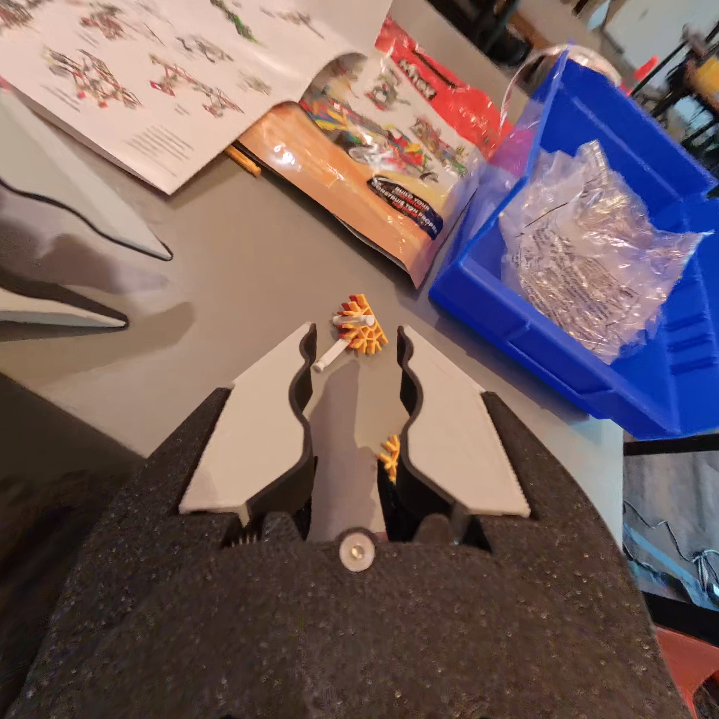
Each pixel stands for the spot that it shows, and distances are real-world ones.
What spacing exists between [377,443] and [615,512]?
0.206m

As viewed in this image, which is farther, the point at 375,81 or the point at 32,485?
the point at 375,81

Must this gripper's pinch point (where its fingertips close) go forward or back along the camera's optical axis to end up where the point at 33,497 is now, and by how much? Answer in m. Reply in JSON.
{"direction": "back", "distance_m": 0.049}

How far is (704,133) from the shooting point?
3328 mm

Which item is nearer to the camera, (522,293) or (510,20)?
(522,293)

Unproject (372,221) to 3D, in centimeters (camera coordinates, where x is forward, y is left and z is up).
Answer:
(21.9, -1.0, 10.0)

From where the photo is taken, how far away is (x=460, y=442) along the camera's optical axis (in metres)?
0.077

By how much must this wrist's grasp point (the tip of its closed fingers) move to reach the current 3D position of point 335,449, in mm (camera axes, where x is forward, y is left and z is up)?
(15, 14, -65)

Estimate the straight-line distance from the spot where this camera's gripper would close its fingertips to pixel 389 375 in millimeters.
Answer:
56

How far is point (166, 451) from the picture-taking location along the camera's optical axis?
0.240ft

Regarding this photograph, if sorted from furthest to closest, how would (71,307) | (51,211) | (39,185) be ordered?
(51,211) > (71,307) > (39,185)

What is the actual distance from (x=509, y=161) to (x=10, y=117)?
242mm

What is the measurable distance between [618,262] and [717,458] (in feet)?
8.469

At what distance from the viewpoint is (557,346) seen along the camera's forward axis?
0.644 ft

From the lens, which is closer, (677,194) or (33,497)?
(33,497)

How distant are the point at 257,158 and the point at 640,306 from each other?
0.985 ft

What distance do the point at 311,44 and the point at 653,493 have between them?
2077 millimetres

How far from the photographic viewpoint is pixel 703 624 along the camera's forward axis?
834 mm

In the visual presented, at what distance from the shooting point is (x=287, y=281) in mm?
193

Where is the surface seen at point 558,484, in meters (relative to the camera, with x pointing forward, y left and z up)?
(0.067, -0.045, -0.028)

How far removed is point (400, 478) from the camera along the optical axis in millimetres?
76

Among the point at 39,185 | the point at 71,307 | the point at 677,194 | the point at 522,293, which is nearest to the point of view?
the point at 39,185

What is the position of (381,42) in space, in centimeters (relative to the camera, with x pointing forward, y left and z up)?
(33.3, -2.4, 35.0)

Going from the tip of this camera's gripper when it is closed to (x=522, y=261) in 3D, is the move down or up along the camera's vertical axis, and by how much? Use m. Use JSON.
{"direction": "up", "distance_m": 0.055}

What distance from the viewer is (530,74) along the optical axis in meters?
1.031

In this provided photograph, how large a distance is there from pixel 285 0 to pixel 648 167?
15.71 inches

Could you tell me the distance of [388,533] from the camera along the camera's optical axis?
16.3 cm
